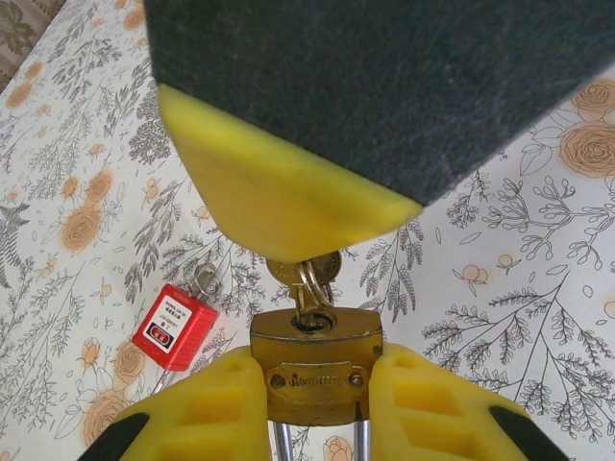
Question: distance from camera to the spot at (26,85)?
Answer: 18.6 inches

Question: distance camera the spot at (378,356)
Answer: 3.3 inches

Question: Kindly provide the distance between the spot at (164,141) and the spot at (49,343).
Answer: 7.7 inches

